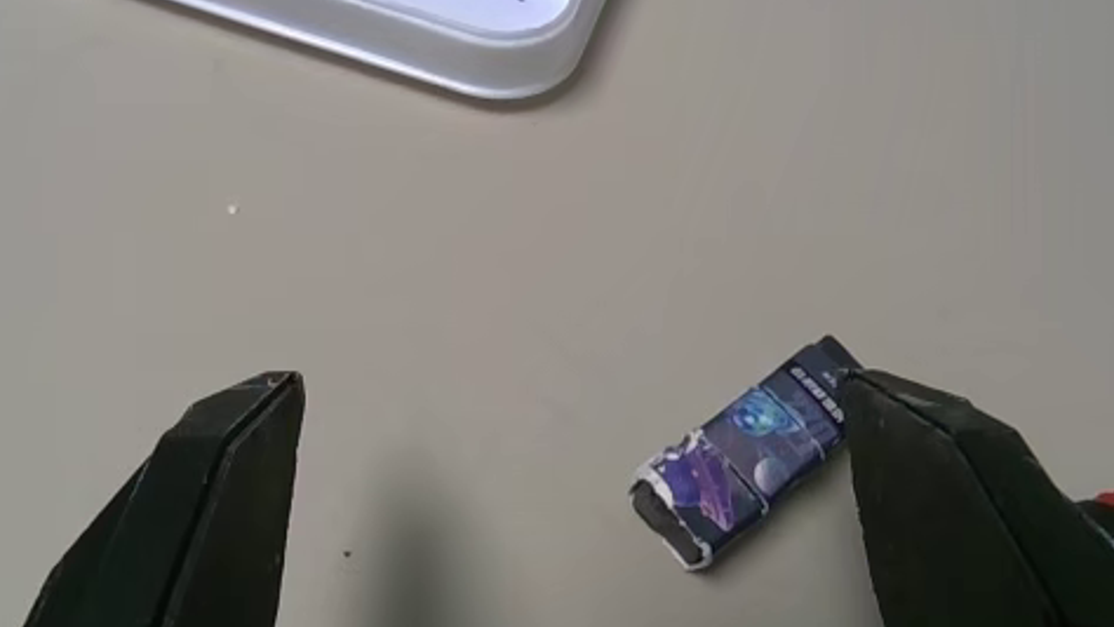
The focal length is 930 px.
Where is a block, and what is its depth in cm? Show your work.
Pixel: (748, 454)
Edge pixels: (656, 532), (852, 360)
Span in pixels = √((852 − 656)² + (532 − 360)²) = 261 px
Real span ≈ 4.4 cm
Depth = focal length × real span / span in pixels = 930 × 4.4 / 261 = 15.7 cm
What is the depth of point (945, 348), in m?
0.168
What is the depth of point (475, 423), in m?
0.161
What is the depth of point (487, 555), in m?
0.152
